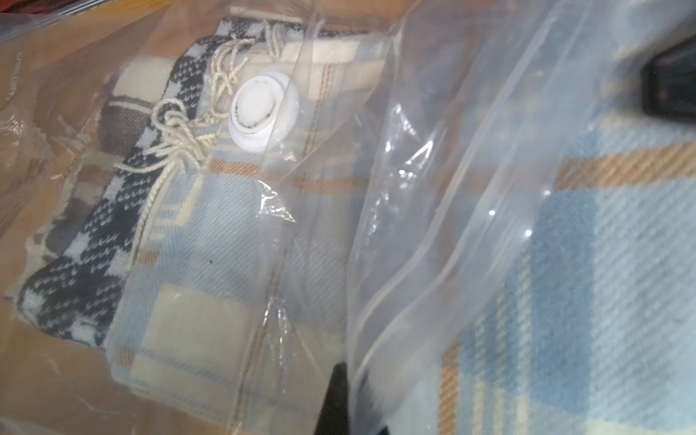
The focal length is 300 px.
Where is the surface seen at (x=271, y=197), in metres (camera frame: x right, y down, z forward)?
(-0.048, -0.012, 0.185)

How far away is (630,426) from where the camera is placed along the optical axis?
89 millimetres

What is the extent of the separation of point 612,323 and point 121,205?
265mm

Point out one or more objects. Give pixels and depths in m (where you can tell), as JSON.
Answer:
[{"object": "scarf", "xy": [193, 260], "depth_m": 0.183}, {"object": "bag", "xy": [437, 159]}]

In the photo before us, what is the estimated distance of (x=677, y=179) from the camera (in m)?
0.087

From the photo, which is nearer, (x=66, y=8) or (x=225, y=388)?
(x=225, y=388)

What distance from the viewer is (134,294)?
0.599ft

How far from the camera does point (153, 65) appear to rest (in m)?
0.235

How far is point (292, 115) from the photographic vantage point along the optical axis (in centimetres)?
19.3

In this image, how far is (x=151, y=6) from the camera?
0.341m

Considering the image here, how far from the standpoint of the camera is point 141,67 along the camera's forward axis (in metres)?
0.239

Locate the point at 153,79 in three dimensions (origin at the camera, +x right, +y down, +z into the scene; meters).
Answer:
(-0.157, -0.104, 0.230)

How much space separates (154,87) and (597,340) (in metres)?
0.296

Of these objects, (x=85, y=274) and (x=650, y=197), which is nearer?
(x=650, y=197)

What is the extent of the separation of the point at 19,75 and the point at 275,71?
367mm

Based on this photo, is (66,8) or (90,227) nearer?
(90,227)

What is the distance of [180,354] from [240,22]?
23.1cm

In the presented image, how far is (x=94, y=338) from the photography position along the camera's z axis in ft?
0.603
